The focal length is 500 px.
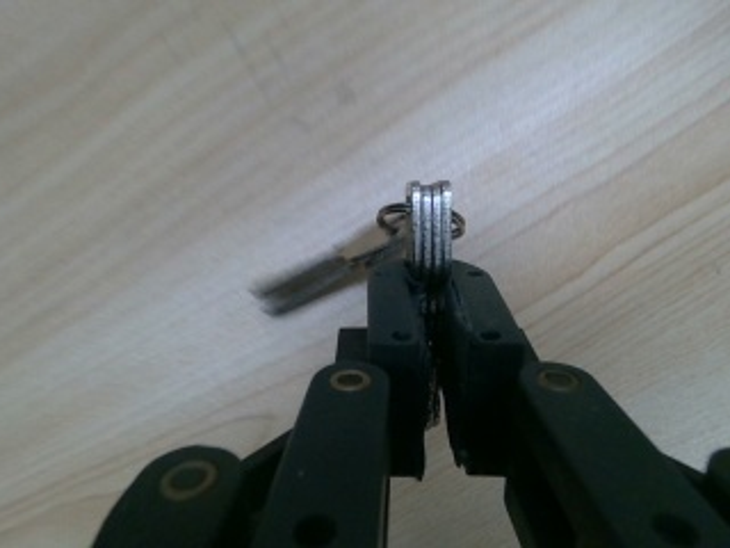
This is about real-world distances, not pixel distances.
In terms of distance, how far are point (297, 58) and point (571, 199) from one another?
9.1 centimetres

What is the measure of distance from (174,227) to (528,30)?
4.73 inches

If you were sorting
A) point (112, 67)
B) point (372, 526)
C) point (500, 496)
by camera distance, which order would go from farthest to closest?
point (112, 67) → point (500, 496) → point (372, 526)

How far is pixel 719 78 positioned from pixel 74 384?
0.208 metres

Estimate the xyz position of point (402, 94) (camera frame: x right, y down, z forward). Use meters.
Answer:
(0.011, -0.053, 0.147)

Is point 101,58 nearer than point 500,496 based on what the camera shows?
No

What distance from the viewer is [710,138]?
0.138 m

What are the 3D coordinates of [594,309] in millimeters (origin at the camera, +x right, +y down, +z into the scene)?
(64, 10, 137)

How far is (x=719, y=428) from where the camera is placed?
5.15 inches

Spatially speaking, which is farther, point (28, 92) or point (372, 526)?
point (28, 92)

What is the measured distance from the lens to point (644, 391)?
13.3 centimetres

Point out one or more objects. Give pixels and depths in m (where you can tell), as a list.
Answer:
- blurred key (306, 281): 0.144 m
- silver key ring (432, 224)

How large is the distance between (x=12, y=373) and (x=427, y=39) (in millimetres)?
159

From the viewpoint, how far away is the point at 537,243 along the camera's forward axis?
0.139m

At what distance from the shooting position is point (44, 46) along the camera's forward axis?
15.8 cm

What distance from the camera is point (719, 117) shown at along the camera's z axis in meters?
0.138

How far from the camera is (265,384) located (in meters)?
0.143

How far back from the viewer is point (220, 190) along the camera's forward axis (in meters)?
0.149
